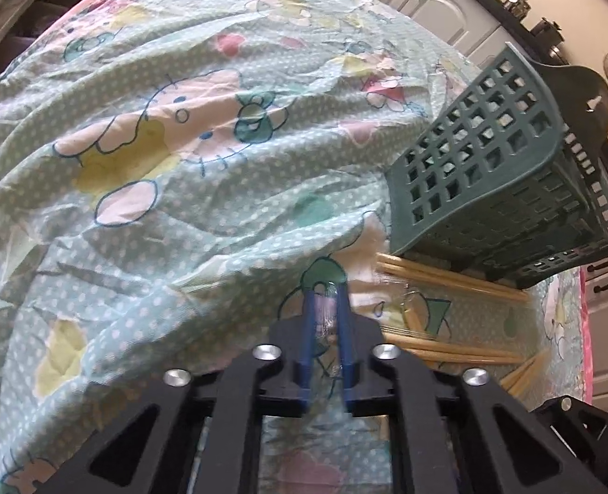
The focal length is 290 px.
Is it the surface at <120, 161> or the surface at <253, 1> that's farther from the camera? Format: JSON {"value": "surface at <253, 1>"}
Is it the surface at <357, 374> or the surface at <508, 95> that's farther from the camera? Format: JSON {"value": "surface at <508, 95>"}
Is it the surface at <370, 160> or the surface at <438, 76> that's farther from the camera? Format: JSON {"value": "surface at <438, 76>"}
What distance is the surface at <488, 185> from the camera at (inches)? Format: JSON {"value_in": 4.1}
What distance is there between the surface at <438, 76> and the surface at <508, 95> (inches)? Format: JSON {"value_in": 10.5}
